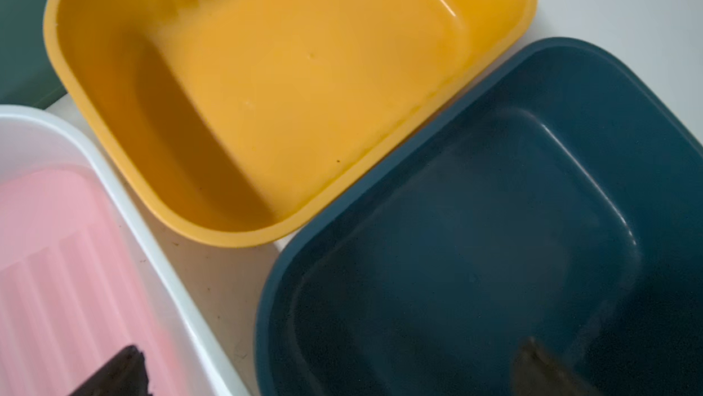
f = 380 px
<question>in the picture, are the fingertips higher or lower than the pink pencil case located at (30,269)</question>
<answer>lower</answer>
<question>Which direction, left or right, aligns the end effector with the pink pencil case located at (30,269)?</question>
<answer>left</answer>
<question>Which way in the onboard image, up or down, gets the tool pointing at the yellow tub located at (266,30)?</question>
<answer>up</answer>
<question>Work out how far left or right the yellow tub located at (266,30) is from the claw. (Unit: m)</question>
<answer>left by 0.044 meters</answer>
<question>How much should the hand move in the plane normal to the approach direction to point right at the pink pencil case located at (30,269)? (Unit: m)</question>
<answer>left by 0.142 meters and down by 0.040 meters</answer>
